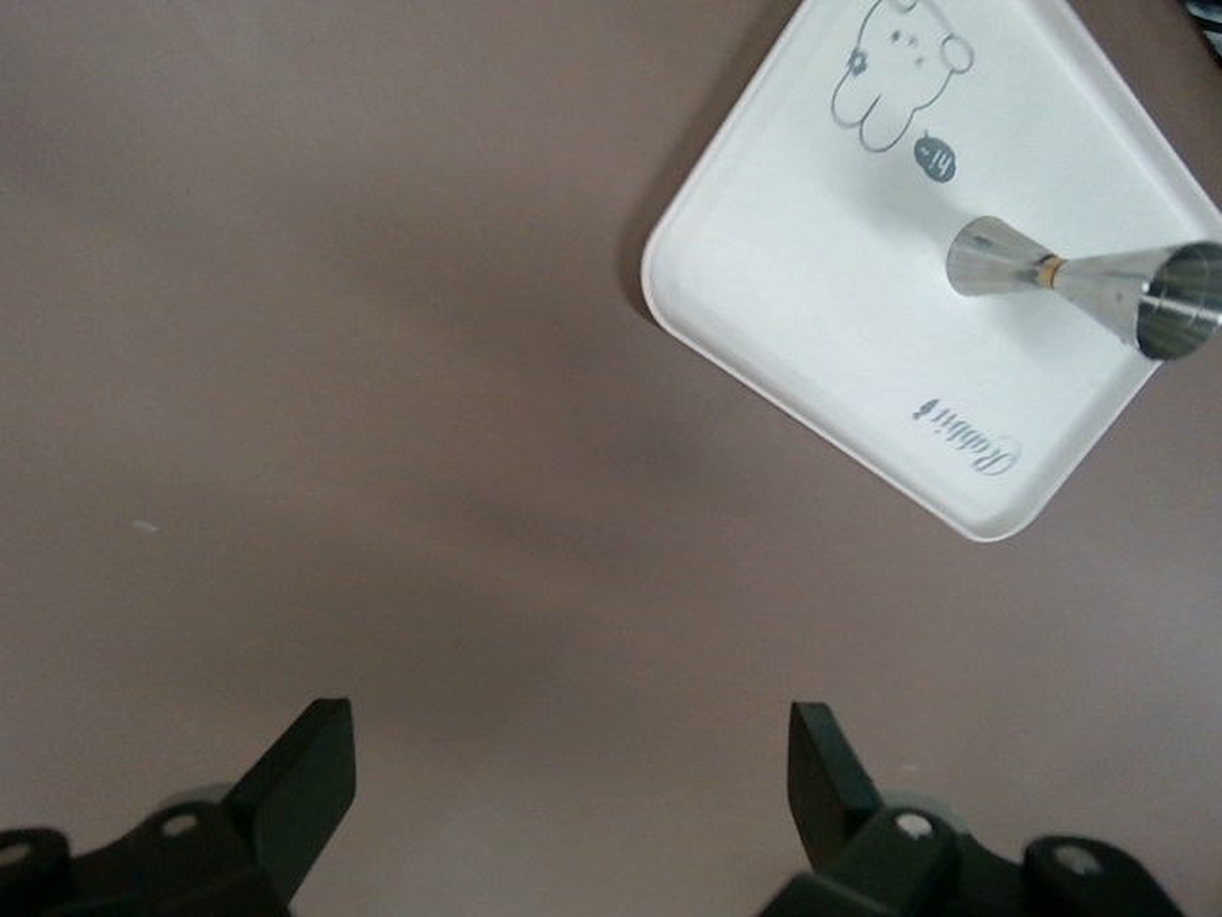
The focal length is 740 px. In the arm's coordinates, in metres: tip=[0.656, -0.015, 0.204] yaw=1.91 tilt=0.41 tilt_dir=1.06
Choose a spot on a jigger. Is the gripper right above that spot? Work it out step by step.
Jigger: pixel (1089, 287)
Going straight down, the gripper lands at: (471, 435)
Gap right in the picture ~ 0.255 m
Gap up in the picture ~ 0.068 m
Picture right, in the arm's axes = (cos(yaw), sin(yaw)) = (cos(1.91), sin(1.91)) = (-0.333, 0.943)
Picture up, in the arm's axes = (-sin(yaw), cos(yaw)) = (-0.943, -0.333)
Move = gap right * picture right + gap up * picture up = 0.255 * (-0.333, 0.943) + 0.068 * (-0.943, -0.333) = (-0.149, 0.218) m
Goal = tip + move = (0.656, -0.015) + (-0.149, 0.218) = (0.507, 0.203) m
Distance to move = sqrt((-0.149)**2 + 0.218**2) = 0.264 m
Lined up (within 0.02 m)? 0.264 >= 0.02, so no
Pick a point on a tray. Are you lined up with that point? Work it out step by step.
Tray: pixel (802, 287)
Going straight down, the gripper lands at: (471, 435)
Gap right in the picture ~ 0.168 m
Gap up in the picture ~ 0.061 m
Picture right, in the arm's axes = (cos(yaw), sin(yaw)) = (cos(1.91), sin(1.91)) = (-0.333, 0.943)
Picture up, in the arm's axes = (-sin(yaw), cos(yaw)) = (-0.943, -0.333)
Move = gap right * picture right + gap up * picture up = 0.168 * (-0.333, 0.943) + 0.061 * (-0.943, -0.333) = (-0.113, 0.138) m
Goal = tip + move = (0.656, -0.015) + (-0.113, 0.138) = (0.543, 0.123) m
Distance to move = sqrt((-0.113)**2 + 0.138**2) = 0.178 m
Lined up (within 0.02 m)? 0.178 >= 0.02, so no
